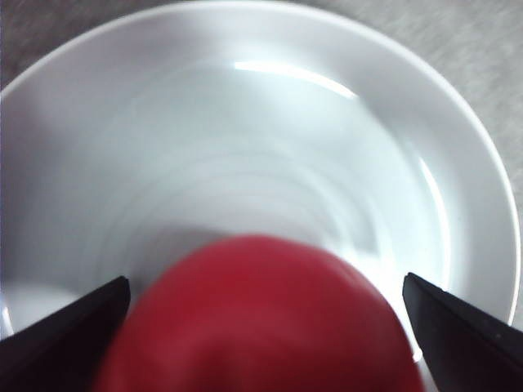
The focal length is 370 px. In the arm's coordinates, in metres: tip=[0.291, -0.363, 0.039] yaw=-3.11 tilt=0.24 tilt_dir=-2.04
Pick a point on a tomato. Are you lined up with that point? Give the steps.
Tomato: pixel (261, 327)
Where the gripper would land: (270, 285)
Offset right in the picture ≈ -0.006 m
Offset up in the picture ≈ 0.001 m
Picture right, in the arm's axes = (cos(yaw), sin(yaw)) = (cos(-3.11), sin(-3.11)) = (-1.000, -0.032)
Picture up, in the arm's axes = (-sin(yaw), cos(yaw)) = (0.032, -1.000)
Move = offset right × picture right + offset up × picture up = -0.006 × (-1.000, -0.032) + 0.001 × (0.032, -1.000) = (0.006, -0.001) m
New position = tip + move = (0.291, -0.363) + (0.006, -0.001) = (0.297, -0.364) m
Length of the move = √(0.006² + (-0.001)²) = 0.006 m
Lined up (within 0.02 m)? 0.006 < 0.02, so yes
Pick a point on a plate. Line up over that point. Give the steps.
Plate: pixel (246, 122)
Where the gripper would land: (270, 285)
Offset right in the picture ≈ -0.007 m
Offset up in the picture ≈ 0.053 m
Picture right, in the arm's axes = (cos(yaw), sin(yaw)) = (cos(-3.11), sin(-3.11)) = (-1.000, -0.032)
Picture up, in the arm's axes = (-sin(yaw), cos(yaw)) = (0.032, -1.000)
Move = offset right × picture right + offset up × picture up = -0.007 × (-1.000, -0.032) + 0.053 × (0.032, -1.000) = (0.009, -0.053) m
New position = tip + move = (0.291, -0.363) + (0.009, -0.053) = (0.300, -0.416) m
Length of the move = √(0.009² + (-0.053)²) = 0.054 m
Lined up before moving (within 0.02 m)? 0.054 ≥ 0.02, so no
